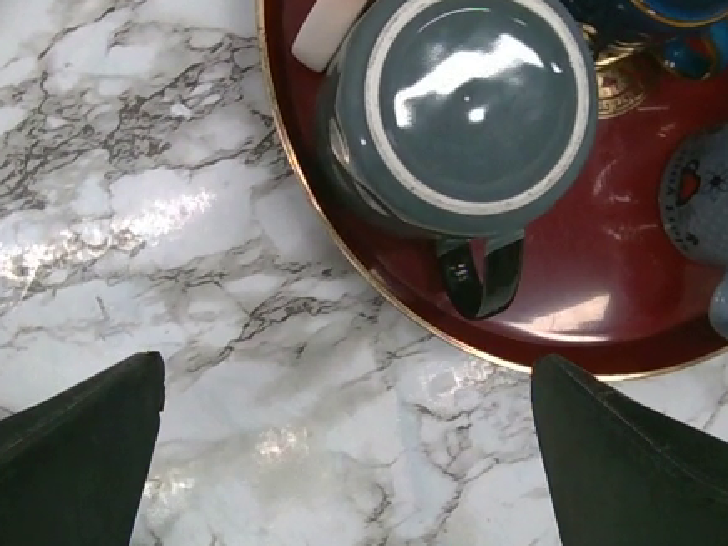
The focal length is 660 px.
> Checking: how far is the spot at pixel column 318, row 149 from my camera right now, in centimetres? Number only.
25.8
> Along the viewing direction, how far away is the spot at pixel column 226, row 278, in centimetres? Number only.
27.9
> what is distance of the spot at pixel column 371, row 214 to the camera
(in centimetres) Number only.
23.9
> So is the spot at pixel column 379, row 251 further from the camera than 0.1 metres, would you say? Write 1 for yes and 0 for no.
1
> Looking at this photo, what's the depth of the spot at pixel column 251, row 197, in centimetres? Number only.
27.8
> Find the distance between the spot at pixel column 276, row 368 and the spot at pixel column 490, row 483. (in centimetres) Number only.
11.7
